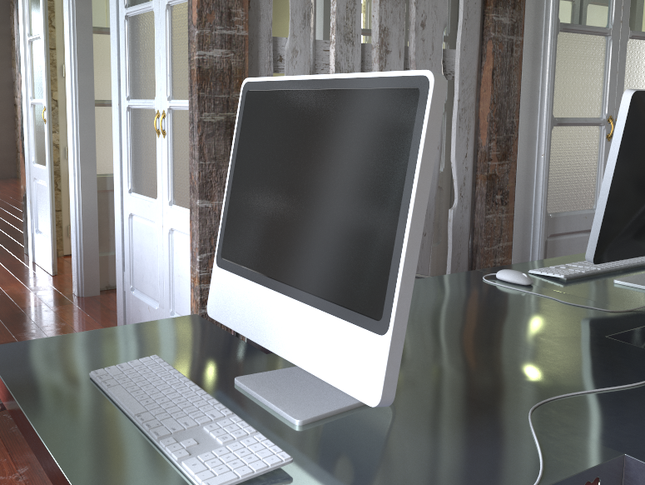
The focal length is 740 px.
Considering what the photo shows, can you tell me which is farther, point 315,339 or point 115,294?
point 115,294

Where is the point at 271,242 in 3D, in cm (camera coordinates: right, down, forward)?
(-8, 0, 114)

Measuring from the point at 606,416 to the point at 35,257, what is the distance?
493 centimetres

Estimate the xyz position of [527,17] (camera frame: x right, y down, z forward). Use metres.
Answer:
(0.84, -0.92, 3.00)

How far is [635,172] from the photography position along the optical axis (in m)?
1.72

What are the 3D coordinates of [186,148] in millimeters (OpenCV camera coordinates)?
(-562, -388, 3029)

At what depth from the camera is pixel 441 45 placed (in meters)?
2.82

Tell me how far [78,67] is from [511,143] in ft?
8.38

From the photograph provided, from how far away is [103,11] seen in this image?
14.3 feet

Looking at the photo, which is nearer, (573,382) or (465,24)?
(573,382)

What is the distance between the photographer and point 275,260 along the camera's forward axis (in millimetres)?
1124

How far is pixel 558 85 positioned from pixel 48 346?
2.62 metres

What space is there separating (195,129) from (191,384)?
1.29m

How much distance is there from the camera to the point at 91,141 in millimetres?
4327

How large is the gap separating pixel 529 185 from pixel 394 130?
93.8 inches

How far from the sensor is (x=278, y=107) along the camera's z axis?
45.6 inches

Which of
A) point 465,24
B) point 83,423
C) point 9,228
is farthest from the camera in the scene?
point 9,228

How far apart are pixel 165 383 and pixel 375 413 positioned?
12.8 inches

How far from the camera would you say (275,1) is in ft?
25.0

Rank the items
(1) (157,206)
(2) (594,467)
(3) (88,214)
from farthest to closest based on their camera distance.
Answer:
(3) (88,214), (1) (157,206), (2) (594,467)

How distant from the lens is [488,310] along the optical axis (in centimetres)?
163

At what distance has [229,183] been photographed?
1268 millimetres

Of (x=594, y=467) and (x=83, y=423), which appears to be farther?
(x=83, y=423)
